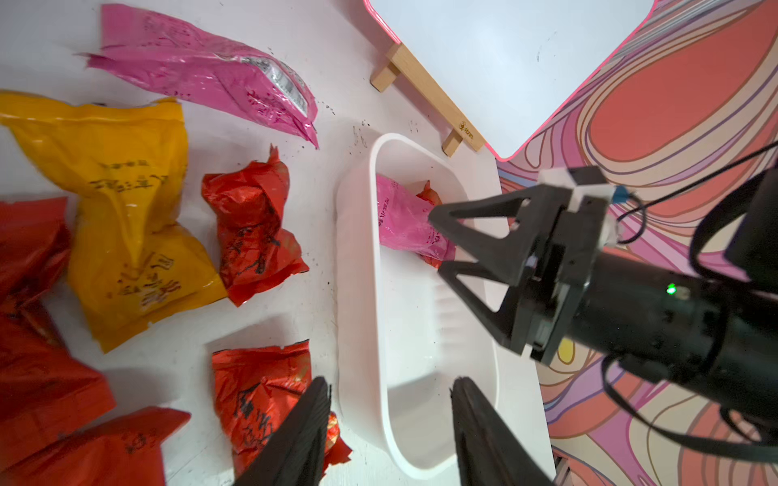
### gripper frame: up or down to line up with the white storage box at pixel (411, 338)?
down

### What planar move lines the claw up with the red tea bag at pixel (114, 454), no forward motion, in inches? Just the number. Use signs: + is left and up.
(+4.1, -1.1)

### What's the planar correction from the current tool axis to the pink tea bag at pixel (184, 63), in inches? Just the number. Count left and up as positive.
(+4.6, +4.0)

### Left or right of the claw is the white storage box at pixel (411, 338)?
right

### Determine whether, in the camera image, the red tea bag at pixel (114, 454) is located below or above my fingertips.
below

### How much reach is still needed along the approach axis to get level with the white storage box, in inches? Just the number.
5.9

